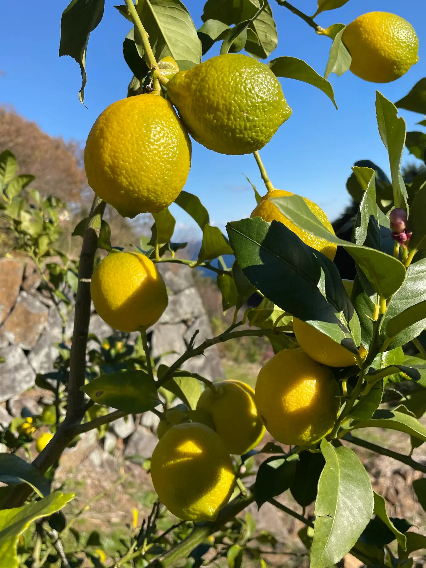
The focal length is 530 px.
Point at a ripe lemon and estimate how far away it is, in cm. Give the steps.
Pixel: (229, 103)
Endpoints: (167, 86), (287, 118)
Size in the image = √((287 - 167)² + (118 - 86)²) = 124 px
True size ≈ 8.3 cm
Distance from the camera = focal length × true size / size in the image = 530 × 8.3 / 124 = 35.5 cm
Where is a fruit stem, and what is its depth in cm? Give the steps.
Pixel: (263, 172)
Endpoints: (254, 151), (271, 191)
Size in the image = √((271 - 254)² + (191 - 151)²) = 43 px
True size ≈ 3.5 cm
Distance from the camera = focal length × true size / size in the image = 530 × 3.5 / 43 = 43.1 cm
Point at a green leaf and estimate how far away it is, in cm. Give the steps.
Pixel: (363, 256)
Endpoints: (276, 197), (401, 285)
Size in the image = √((401 - 276)² + (285 - 197)²) = 153 px
True size ≈ 8.5 cm
Distance from the camera = focal length × true size / size in the image = 530 × 8.5 / 153 = 29.4 cm
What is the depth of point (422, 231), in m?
0.326
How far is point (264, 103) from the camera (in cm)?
35.2
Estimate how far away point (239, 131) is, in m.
0.350
